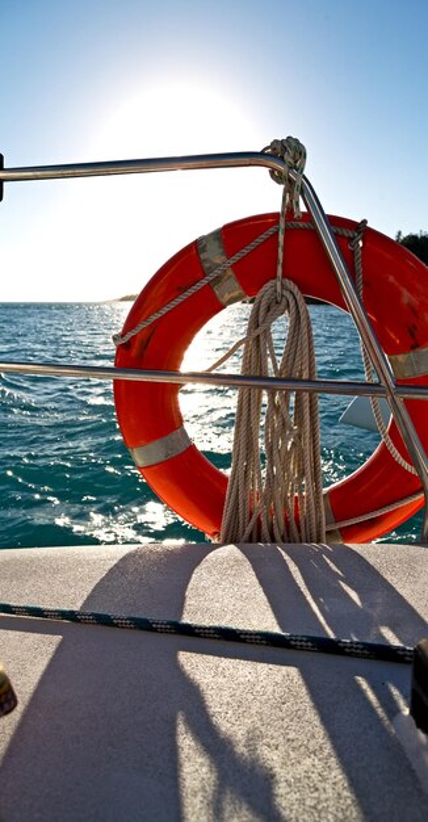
Judging by depth only, is the coiled white rope at [284, 430] nearer to the viewer than the rope knot at [293, 163]?
A. No
B. Yes
Answer:
A.
Judging by depth only, is the point at [263, 273] nearer to the viewer than the point at [254, 642]?
A. Yes
B. No
Answer:
B.
Judging by depth only, is the point at [303, 349] nearer to the viewer than the point at [394, 581]?
A. Yes
B. No
Answer:
B.
Straight-line distance, the point at [263, 273] to the rope knot at [293, 163]?
A. 1 foot
B. 2 feet
Answer:
A.
Estimate how far the point at [303, 349] lies from the point at [394, 581] in the physical scene.
A. 2 feet
B. 1 foot
Answer:
A.
